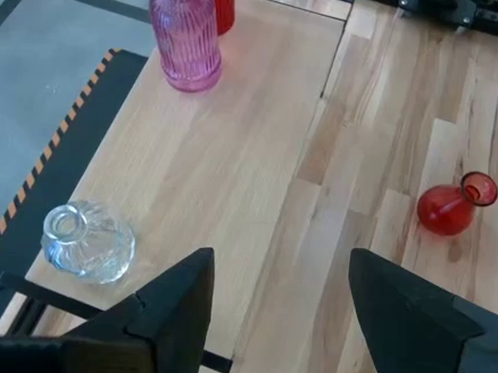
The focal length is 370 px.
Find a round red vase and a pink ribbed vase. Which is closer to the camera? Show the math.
Round red vase: at (449, 202), depth ~ 45.0 cm
Pink ribbed vase: at (181, 10), depth ~ 31.6 cm
Comparison: 31.6 < 45.0
Closer: pink ribbed vase
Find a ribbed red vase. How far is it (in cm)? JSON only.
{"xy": [226, 15], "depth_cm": 41.0}
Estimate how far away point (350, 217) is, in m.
0.510
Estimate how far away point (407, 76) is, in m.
0.599
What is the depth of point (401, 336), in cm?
7.7
